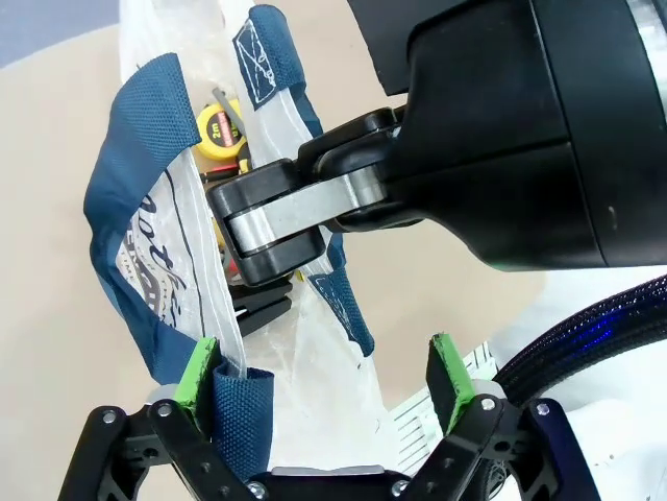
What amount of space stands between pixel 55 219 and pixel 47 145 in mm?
80

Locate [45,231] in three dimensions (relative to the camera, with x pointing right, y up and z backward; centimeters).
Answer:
(-29.8, 2.5, -31.1)

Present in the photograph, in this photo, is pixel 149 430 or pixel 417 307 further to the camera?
pixel 417 307

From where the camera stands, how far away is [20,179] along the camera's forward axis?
29.3 cm

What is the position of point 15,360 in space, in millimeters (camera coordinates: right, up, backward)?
(-347, -114, -295)

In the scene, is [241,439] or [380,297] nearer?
[241,439]

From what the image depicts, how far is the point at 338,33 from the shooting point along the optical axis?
0.45 meters

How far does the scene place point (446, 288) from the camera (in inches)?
21.46

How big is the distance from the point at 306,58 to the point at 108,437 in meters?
0.46

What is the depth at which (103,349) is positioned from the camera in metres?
0.34

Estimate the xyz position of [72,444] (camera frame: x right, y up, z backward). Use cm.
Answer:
(-30.2, -21.8, -32.4)

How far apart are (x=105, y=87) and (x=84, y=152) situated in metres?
0.08

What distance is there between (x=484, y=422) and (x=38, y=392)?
43.9cm

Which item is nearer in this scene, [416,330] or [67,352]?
[67,352]

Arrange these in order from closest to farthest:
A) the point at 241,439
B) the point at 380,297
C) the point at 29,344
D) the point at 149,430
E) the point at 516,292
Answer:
1. the point at 149,430
2. the point at 241,439
3. the point at 29,344
4. the point at 380,297
5. the point at 516,292

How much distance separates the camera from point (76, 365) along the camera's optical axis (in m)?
0.33

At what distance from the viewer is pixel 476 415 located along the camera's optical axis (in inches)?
3.80

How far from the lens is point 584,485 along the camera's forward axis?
66 mm

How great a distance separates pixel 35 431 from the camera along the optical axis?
30.3 cm

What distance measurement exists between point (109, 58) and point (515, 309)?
0.72 metres

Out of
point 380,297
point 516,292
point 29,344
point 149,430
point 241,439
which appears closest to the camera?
point 149,430

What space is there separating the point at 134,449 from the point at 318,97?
431mm

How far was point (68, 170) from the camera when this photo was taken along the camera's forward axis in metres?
0.32
